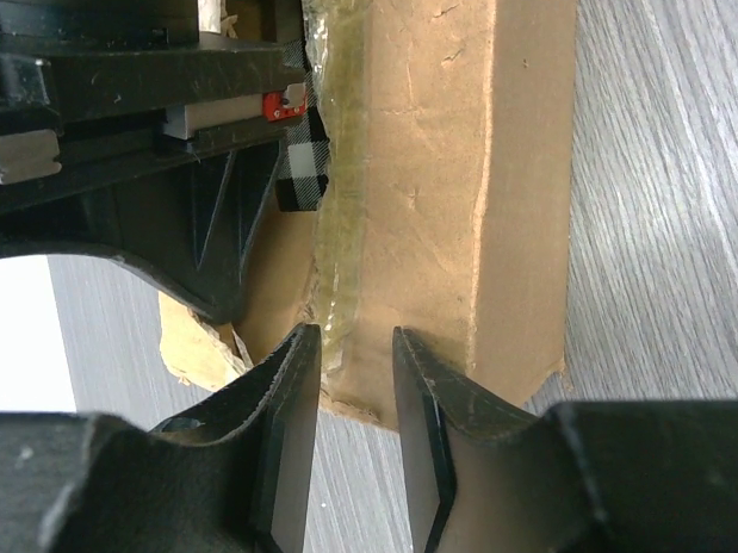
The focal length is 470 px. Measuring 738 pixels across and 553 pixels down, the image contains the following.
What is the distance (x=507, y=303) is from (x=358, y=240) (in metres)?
0.053

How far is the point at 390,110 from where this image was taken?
14.3 cm

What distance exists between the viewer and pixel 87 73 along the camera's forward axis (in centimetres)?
7.3

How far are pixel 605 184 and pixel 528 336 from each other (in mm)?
79

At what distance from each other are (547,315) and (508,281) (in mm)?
50

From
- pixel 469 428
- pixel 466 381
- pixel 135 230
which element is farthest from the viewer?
pixel 135 230

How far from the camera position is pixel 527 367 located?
176 millimetres

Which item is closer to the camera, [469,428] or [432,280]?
[469,428]

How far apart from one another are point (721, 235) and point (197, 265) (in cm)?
19.2

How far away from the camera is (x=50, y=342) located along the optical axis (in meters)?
0.599

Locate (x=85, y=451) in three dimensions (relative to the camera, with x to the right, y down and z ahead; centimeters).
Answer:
(-2.0, 1.2, 3.2)

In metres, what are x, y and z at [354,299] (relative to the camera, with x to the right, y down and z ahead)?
(-0.005, 0.008, 0.158)

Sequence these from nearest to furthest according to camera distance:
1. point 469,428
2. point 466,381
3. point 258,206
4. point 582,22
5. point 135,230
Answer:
point 469,428
point 466,381
point 135,230
point 258,206
point 582,22

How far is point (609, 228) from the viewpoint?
19.9 centimetres

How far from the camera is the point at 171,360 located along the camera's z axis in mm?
217

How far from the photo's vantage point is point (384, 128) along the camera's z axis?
0.476ft

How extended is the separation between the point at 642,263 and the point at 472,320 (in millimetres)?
104

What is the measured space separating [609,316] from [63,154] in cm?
20.3

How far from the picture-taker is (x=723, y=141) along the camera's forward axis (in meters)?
0.174

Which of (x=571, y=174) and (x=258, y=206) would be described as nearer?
(x=258, y=206)

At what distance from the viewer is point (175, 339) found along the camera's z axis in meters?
0.213

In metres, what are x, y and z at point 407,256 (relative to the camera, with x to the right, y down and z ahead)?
(0.012, -0.006, 0.145)

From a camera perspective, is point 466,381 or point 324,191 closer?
point 466,381
